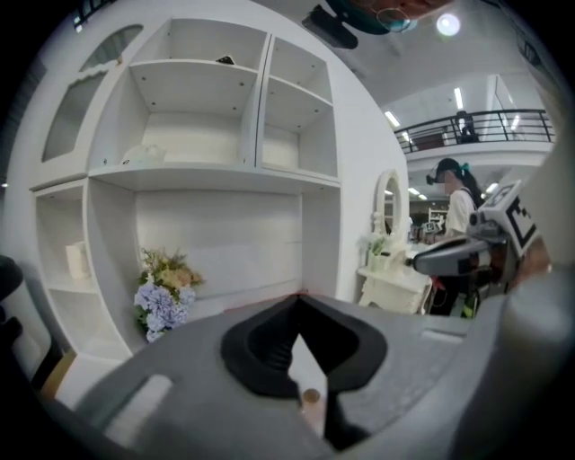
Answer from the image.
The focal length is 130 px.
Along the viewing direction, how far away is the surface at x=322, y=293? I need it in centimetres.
54.5

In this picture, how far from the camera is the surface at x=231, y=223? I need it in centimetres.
51.3

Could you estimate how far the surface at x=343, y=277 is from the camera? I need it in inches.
35.4

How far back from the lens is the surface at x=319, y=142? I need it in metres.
0.480

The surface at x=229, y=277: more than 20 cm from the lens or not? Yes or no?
yes

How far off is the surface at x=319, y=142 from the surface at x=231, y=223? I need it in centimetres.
47.8

